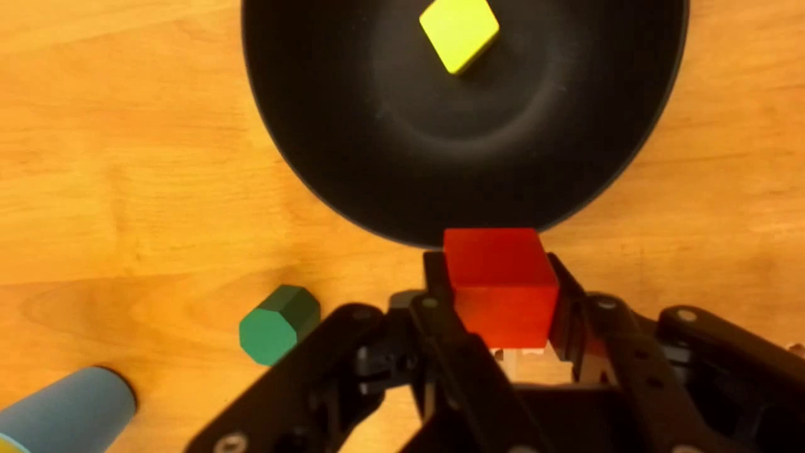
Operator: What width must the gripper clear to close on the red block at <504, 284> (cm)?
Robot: Roughly 3.2cm
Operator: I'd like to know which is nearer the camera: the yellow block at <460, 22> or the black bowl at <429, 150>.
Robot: The yellow block
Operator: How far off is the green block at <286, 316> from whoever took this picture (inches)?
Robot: Roughly 10.5in
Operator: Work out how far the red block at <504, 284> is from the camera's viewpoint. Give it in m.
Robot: Roughly 0.139m
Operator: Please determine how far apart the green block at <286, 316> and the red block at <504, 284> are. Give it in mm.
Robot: Roughly 165mm
